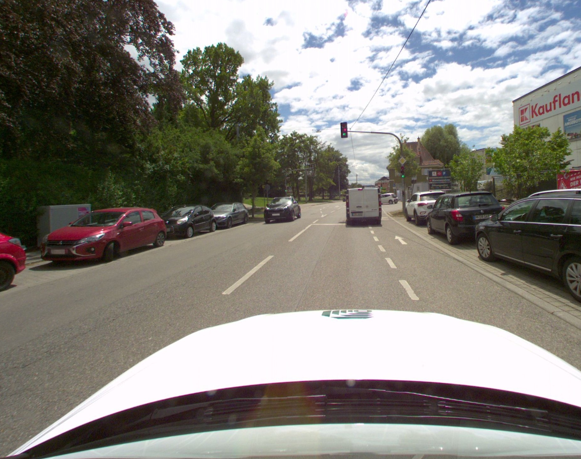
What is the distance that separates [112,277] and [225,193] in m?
21.6

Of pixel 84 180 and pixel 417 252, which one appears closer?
pixel 417 252

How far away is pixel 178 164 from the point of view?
798 inches

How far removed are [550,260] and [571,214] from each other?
76 cm

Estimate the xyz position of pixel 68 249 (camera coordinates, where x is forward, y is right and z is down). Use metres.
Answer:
(9.54, -5.82, 0.45)

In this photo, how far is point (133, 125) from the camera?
1977 cm

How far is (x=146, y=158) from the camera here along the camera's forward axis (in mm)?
18955

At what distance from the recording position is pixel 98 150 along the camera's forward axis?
17.9 meters

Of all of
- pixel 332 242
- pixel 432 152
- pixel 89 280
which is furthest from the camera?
pixel 432 152

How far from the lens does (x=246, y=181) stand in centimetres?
2491

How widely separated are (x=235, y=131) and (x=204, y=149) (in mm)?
10489

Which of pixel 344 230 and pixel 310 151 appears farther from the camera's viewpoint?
pixel 310 151

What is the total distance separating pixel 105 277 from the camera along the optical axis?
301 inches

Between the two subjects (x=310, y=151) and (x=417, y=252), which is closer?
(x=417, y=252)

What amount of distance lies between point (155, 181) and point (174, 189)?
180cm

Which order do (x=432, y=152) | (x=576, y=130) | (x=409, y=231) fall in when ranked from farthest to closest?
(x=432, y=152) → (x=576, y=130) → (x=409, y=231)

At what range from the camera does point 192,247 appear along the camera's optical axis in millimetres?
11612

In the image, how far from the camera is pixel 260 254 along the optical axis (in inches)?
334

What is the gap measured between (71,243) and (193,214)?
6.00 meters

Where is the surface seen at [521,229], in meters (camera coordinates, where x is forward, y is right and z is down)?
(4.73, 3.98, 0.02)

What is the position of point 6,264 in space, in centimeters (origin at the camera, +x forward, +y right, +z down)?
(735, -556, 61)

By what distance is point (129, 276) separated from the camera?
7576 millimetres

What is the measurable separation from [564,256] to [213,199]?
967 inches
